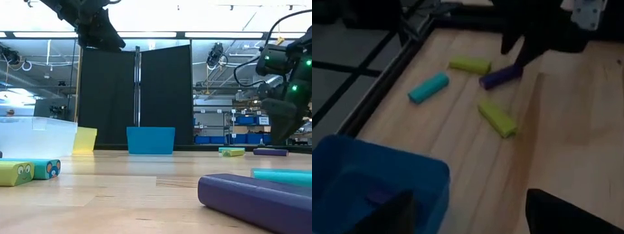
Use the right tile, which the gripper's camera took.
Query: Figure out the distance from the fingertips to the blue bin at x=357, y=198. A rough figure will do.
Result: 32 cm.
